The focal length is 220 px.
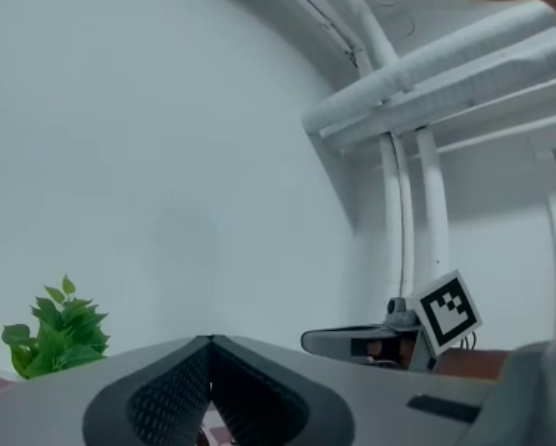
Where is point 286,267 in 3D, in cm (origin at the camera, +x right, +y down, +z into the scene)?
(3.7, 18.2, 93.2)

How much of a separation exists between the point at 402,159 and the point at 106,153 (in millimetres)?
1242

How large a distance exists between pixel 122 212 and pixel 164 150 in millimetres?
238

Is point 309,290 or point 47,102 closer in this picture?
point 47,102

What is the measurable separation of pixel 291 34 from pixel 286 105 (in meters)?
0.74

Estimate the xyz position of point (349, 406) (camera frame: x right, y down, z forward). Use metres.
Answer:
(0.024, 0.053, 0.056)

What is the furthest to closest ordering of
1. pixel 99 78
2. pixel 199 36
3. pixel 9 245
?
pixel 199 36 → pixel 99 78 → pixel 9 245

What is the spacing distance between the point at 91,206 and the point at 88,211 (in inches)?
0.57

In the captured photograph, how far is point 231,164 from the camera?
792 millimetres

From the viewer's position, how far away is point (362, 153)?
1.44m

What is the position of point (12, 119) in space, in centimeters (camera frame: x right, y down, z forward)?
(-66.1, -29.7, 28.5)

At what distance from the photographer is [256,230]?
0.84m

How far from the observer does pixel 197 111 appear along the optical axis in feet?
2.35

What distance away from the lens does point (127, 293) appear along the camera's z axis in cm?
48.5

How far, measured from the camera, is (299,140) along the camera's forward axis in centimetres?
111.8

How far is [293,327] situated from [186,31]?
4.431 feet

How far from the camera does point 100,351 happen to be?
1.010 feet

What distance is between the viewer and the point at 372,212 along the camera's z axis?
1.40 m

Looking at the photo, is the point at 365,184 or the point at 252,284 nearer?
the point at 252,284

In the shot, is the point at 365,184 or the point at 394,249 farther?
the point at 365,184

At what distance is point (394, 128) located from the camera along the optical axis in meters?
1.07

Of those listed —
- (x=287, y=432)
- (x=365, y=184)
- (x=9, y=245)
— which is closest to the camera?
(x=287, y=432)

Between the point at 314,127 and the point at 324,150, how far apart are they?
161 mm
